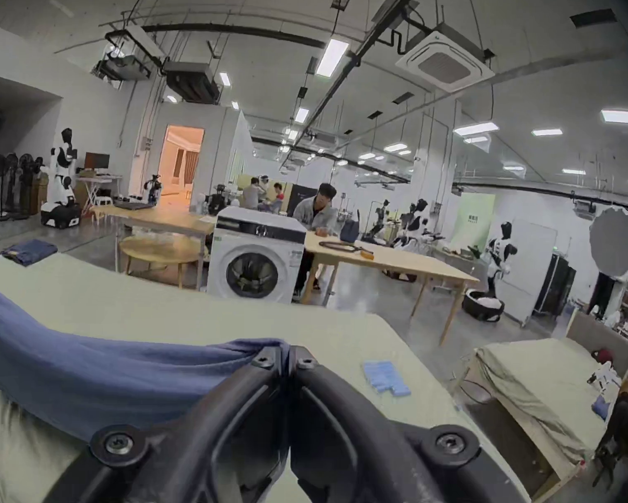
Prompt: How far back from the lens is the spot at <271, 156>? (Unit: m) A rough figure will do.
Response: 8.22 m

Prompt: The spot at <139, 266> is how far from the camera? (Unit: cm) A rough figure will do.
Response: 203 cm

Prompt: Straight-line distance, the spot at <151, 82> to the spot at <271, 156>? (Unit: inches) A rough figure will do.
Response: 197 in

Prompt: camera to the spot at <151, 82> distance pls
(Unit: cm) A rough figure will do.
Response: 392 cm

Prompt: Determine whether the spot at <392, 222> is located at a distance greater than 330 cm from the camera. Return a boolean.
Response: true

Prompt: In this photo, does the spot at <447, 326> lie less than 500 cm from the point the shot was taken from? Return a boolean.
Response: true

